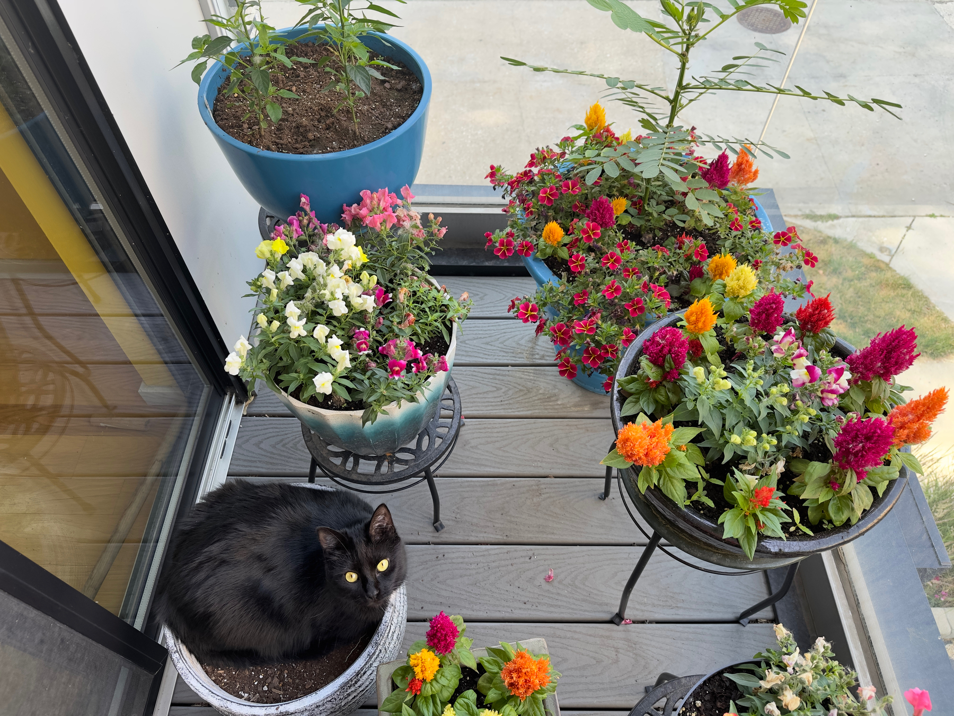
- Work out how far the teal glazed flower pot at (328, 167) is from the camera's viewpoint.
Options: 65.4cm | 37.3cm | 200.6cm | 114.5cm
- 114.5cm
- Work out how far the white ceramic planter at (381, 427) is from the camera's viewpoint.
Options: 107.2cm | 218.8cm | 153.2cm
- 107.2cm
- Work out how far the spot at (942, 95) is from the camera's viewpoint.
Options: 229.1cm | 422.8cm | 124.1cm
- 124.1cm
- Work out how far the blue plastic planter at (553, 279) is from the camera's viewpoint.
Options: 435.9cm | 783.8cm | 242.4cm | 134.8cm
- 134.8cm
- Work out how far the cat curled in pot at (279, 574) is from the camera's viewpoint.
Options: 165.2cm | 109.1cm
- 109.1cm
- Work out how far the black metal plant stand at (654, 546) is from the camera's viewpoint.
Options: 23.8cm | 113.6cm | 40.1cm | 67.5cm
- 113.6cm
